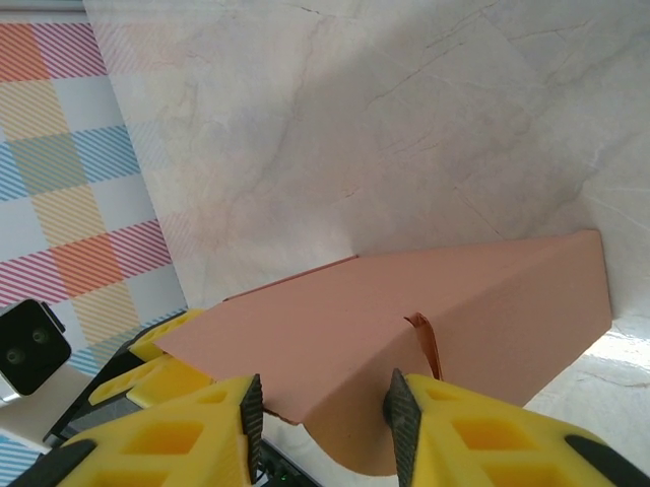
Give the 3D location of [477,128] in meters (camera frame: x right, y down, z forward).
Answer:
(0.071, -0.053, 0.179)

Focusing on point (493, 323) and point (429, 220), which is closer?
point (493, 323)

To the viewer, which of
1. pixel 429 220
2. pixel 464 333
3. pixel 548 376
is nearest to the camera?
pixel 464 333

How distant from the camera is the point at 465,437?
2.76 inches

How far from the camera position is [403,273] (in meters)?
0.18

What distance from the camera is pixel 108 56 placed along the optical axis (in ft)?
1.99

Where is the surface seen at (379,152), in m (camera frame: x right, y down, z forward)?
(0.034, -0.054, 0.231)

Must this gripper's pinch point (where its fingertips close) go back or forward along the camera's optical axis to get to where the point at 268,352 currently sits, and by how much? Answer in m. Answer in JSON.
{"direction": "forward", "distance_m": 0.037}

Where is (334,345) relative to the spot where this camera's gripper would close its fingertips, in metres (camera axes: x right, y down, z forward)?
(0.003, -0.006, 0.023)

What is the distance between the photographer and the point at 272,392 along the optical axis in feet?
0.33

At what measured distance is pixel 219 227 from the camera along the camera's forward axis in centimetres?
46.5

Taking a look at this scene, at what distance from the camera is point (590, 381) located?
17.5 cm

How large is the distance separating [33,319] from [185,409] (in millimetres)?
198

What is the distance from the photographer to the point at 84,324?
66.9 cm

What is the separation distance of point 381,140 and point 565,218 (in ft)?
0.34

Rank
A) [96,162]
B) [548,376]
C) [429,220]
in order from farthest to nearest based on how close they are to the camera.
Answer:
[96,162] > [429,220] > [548,376]

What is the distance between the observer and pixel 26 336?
21.1 centimetres

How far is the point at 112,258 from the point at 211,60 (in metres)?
0.47

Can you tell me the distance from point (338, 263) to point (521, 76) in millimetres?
155

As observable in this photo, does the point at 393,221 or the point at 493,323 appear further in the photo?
the point at 393,221

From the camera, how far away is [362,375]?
0.315 ft

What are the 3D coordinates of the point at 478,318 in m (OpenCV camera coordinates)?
(0.048, 0.022, 0.120)

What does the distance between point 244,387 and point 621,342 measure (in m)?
0.16

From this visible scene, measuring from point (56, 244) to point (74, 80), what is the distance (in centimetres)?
27.6

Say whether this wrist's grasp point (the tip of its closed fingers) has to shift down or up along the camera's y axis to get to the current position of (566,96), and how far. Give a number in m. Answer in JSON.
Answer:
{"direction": "up", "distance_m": 0.090}

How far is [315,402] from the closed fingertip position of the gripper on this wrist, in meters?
0.005

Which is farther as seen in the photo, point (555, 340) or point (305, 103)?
point (305, 103)
